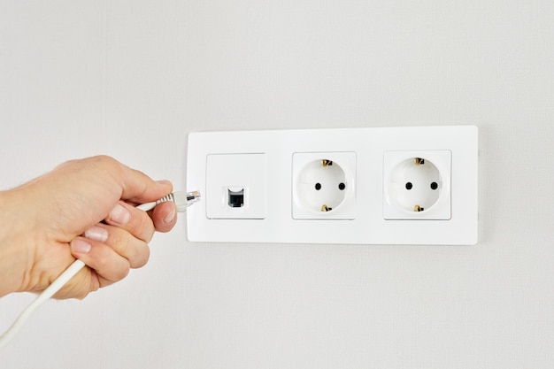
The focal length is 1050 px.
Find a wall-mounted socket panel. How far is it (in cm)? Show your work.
Pixel: (335, 187)
Endpoints: (187, 187), (476, 184)
Size in the image = sqrt((476 - 187)^2 + (187 - 184)^2) = 289 px
Actual size ≈ 20.4 cm
Depth = focal length * actual size / size in the image = 1050 * 20.4 / 289 = 74.1 cm
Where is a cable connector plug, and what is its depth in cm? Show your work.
Pixel: (175, 198)
Endpoints: (136, 207), (199, 196)
Size in the image = sqrt((199 - 136)^2 + (207 - 196)^2) = 64 px
Actual size ≈ 4.4 cm
Depth = focal length * actual size / size in the image = 1050 * 4.4 / 64 = 72.2 cm
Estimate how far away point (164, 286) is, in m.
0.78
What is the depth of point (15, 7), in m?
0.81
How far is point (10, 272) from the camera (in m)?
0.68
